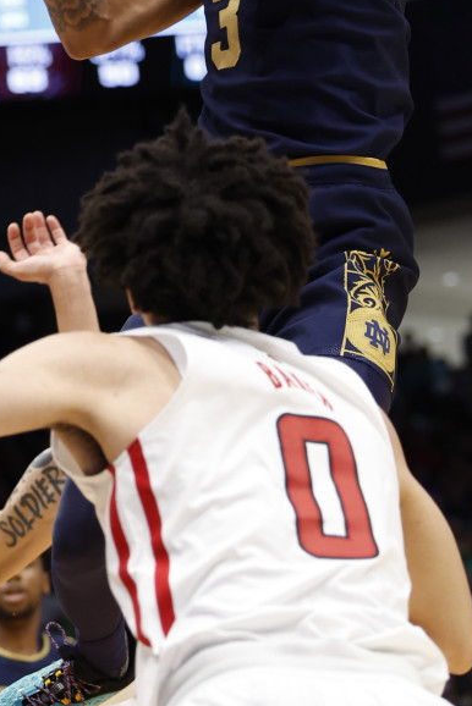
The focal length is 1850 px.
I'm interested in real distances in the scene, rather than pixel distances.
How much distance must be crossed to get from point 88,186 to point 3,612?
11191 millimetres

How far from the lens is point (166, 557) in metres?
2.79

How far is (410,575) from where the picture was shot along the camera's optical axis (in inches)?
132

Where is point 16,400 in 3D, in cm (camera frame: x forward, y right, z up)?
(269, -32, -7)

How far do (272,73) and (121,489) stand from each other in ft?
4.53

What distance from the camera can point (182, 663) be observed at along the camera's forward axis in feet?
9.03

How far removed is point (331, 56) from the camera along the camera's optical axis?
12.9ft

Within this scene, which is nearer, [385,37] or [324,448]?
[324,448]

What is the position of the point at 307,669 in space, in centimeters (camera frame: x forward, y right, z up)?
(272, 10, -46)

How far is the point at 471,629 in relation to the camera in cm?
343

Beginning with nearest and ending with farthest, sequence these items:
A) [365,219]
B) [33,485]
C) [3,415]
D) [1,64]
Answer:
[3,415]
[365,219]
[33,485]
[1,64]

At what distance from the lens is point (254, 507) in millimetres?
2794

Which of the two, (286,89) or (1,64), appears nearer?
(286,89)

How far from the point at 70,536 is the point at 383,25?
1.30 meters

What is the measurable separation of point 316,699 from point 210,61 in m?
1.82

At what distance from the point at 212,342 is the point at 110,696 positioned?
1.56 m

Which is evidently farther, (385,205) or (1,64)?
(1,64)

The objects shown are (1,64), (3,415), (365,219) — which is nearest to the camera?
(3,415)

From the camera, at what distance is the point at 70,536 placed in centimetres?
371

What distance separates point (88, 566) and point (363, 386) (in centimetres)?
90

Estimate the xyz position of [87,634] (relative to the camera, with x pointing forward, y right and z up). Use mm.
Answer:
(3945, -315, -596)

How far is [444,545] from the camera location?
10.8 feet

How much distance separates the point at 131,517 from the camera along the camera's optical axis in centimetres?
283
